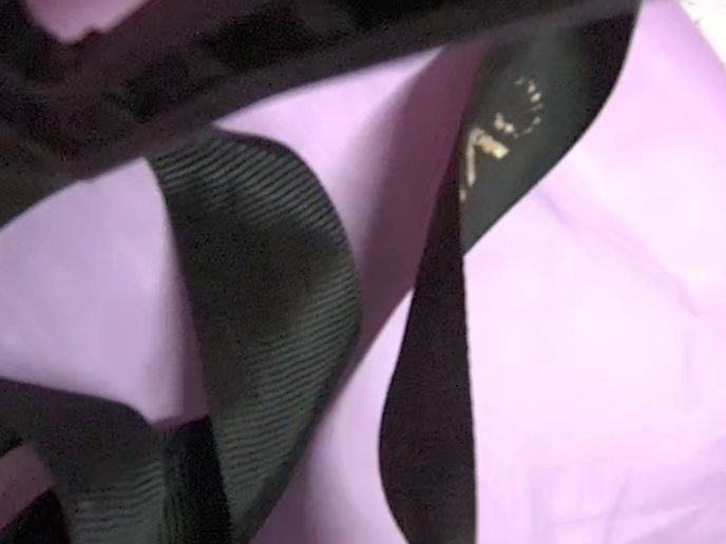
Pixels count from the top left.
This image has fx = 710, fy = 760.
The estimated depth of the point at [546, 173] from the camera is 119 mm.
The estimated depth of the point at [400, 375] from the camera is 98 mm.
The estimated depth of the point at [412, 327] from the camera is 100 mm.
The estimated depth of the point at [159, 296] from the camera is 112 mm.
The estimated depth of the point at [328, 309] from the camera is 112 mm.
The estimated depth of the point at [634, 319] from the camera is 123 mm.
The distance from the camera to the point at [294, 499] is 111 mm.
